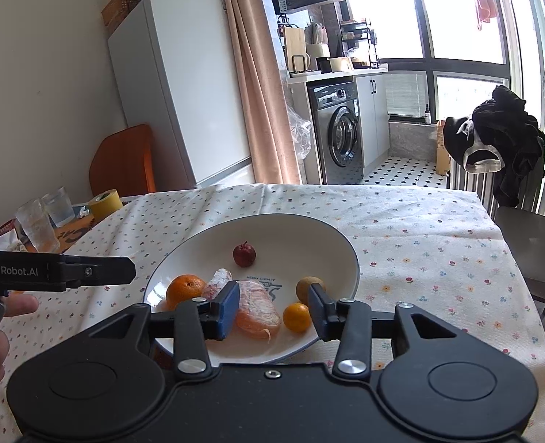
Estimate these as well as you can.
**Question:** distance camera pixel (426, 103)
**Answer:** 218.9 cm

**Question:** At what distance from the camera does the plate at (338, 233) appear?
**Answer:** 27.6 cm

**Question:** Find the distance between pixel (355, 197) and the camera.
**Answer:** 42.3 cm

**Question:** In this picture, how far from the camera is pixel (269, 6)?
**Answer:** 105.6 cm

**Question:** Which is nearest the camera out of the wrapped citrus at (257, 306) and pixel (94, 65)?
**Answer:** The wrapped citrus at (257, 306)

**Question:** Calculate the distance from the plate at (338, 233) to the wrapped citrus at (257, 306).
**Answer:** 11.1 cm

